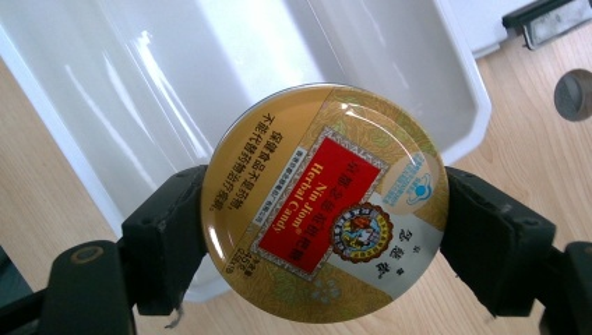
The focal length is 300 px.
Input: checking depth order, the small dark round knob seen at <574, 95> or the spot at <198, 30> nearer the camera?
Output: The closer one is the spot at <198, 30>.
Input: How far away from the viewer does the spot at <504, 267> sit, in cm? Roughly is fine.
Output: The spot at <504, 267> sits about 7 centimetres away.
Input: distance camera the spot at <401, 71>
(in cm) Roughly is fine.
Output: The camera is 26 centimetres from the spot at <401, 71>.
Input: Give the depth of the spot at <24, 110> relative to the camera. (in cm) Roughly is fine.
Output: Approximately 23 centimetres.
